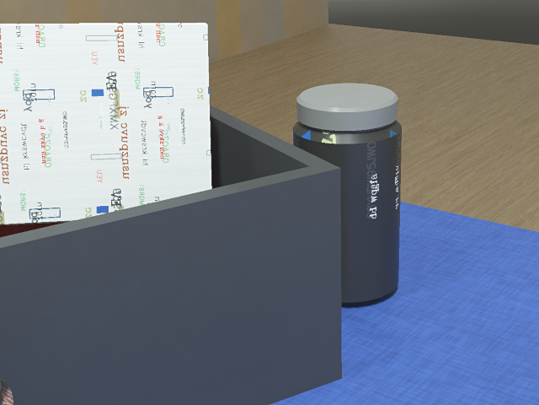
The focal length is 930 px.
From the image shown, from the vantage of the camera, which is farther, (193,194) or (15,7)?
(15,7)

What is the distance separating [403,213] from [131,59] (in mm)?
313

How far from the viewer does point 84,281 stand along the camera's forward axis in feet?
1.323

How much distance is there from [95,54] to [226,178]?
0.123m

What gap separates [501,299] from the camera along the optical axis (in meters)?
0.577

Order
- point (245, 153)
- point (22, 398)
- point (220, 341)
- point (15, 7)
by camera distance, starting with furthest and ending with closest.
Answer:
point (15, 7) > point (245, 153) > point (220, 341) > point (22, 398)

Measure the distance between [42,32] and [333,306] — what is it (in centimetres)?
20.0

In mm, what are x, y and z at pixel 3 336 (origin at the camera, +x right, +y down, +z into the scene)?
(-112, 56, 392)

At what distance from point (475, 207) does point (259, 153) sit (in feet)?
7.741

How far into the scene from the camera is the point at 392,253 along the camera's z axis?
1.868 ft

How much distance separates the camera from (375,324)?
0.553 m

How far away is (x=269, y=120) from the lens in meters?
3.700

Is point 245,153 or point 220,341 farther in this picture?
point 245,153

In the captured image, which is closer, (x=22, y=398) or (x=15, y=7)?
(x=22, y=398)

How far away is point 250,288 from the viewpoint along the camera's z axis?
0.450m

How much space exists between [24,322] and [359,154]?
0.730 feet

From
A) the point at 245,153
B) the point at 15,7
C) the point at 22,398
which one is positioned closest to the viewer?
the point at 22,398

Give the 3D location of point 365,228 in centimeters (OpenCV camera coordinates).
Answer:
(5.7, 1.5, 55.1)

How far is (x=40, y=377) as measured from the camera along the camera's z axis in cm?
40.7

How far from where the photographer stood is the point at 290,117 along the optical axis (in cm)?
372.4

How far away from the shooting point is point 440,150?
3279 mm

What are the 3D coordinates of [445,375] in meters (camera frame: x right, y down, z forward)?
(0.095, 0.093, 0.500)
